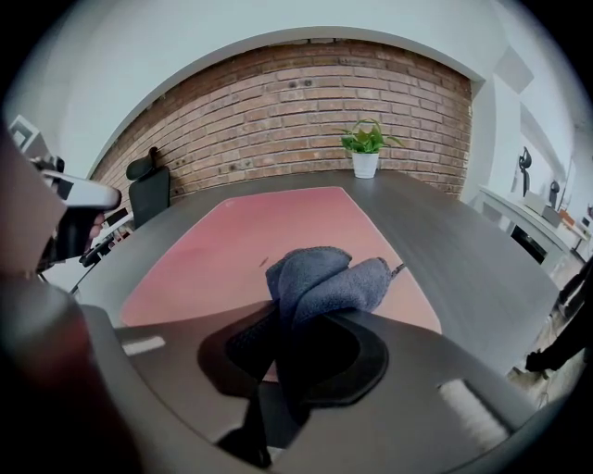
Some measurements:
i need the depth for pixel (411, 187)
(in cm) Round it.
37
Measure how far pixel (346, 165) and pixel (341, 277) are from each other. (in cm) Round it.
71
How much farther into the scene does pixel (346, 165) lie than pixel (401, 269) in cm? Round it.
51
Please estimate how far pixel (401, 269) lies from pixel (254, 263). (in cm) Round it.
19
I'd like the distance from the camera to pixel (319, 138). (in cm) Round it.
60
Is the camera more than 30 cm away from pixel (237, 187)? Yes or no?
Yes.
